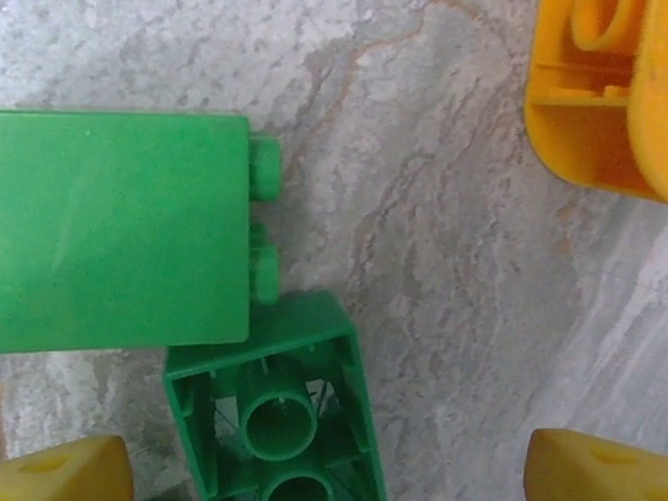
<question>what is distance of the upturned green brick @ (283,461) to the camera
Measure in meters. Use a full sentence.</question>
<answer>The upturned green brick @ (283,461) lies at roughly 0.102 meters from the camera.</answer>
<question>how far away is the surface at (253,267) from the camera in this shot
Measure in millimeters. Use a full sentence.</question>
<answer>Relative to the camera, the surface at (253,267) sits at a depth of 81 millimeters.</answer>
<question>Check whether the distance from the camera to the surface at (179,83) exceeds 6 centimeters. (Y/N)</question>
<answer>Y</answer>
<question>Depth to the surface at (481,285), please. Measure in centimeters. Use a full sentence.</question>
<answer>From the lens, the surface at (481,285) is about 12.2 centimeters away.</answer>
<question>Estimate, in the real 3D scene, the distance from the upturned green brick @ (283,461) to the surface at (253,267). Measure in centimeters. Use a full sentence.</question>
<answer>The distance of the upturned green brick @ (283,461) from the surface at (253,267) is about 4.1 centimeters.</answer>
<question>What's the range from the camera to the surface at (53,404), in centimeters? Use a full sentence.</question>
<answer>The distance between the lens and the surface at (53,404) is 10.9 centimeters.</answer>
